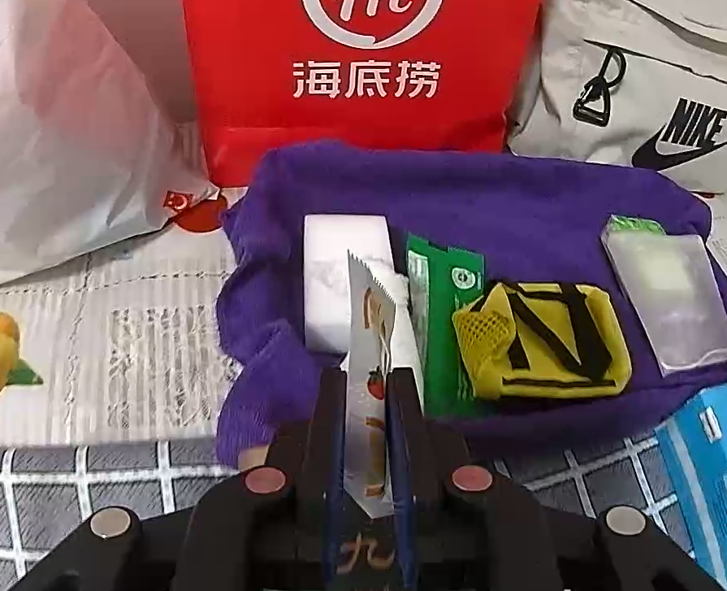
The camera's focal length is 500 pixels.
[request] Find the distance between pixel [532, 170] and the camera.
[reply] 14.2 inches
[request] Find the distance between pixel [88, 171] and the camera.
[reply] 9.7 inches
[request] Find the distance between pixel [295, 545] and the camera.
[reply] 2.7 inches
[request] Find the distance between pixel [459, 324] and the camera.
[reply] 10.7 inches
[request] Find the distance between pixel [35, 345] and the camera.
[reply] 10.2 inches
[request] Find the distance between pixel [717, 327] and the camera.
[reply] 11.1 inches
